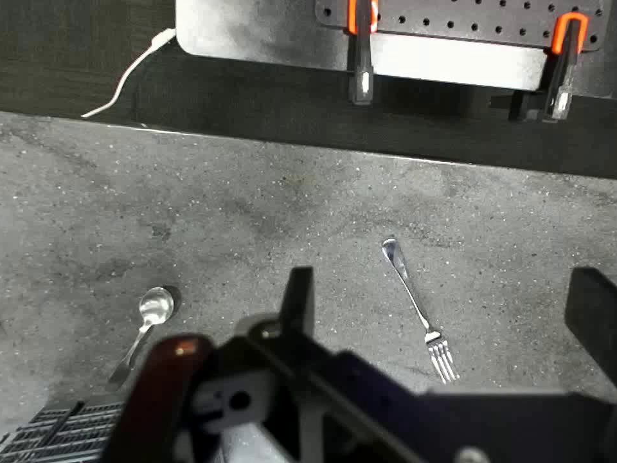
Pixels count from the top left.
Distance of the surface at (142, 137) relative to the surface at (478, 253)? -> About 16.1 inches.
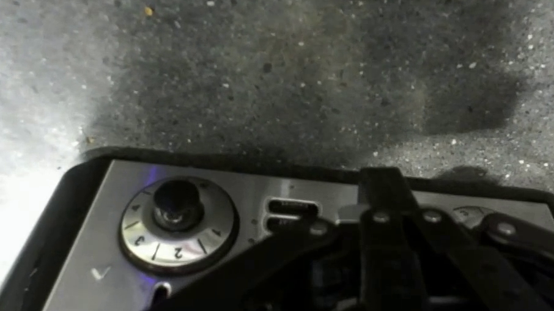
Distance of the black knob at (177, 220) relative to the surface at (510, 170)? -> About 6.7 inches.
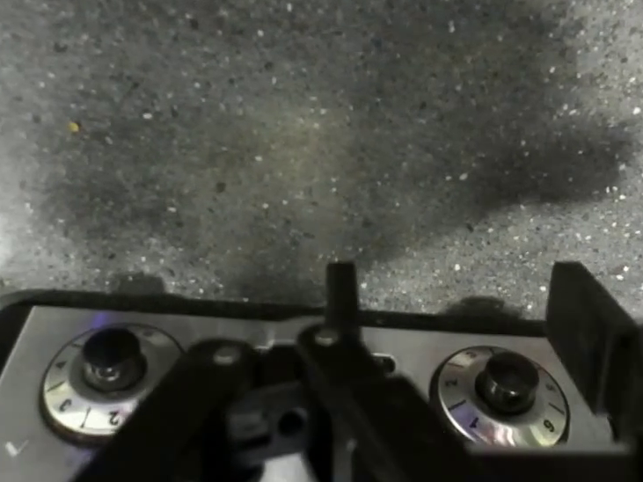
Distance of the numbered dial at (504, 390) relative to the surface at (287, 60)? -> About 5.2 inches.
